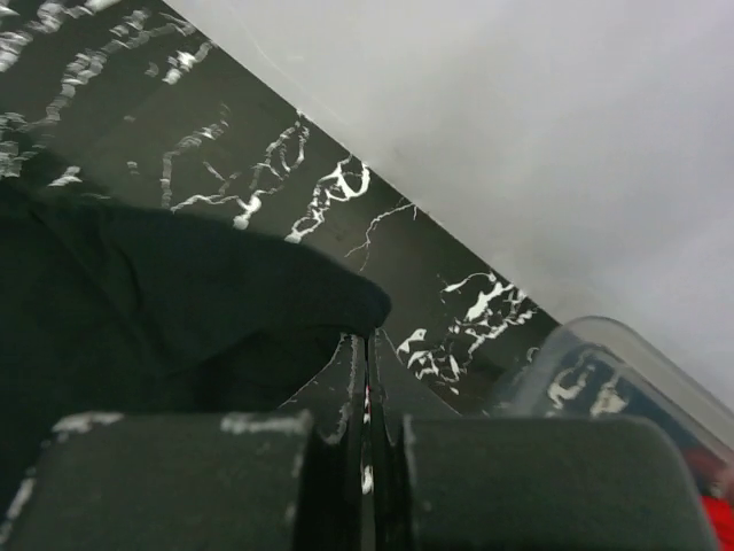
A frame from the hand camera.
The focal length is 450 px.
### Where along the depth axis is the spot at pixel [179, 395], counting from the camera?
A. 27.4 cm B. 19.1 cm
A

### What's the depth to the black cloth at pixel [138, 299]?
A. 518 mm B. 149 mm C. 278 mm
C

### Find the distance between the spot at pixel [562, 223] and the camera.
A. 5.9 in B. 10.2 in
B

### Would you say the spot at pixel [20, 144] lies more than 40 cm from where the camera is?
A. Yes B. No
B

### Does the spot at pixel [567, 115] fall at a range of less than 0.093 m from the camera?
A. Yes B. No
B

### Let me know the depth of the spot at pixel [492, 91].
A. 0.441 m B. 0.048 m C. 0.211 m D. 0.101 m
C

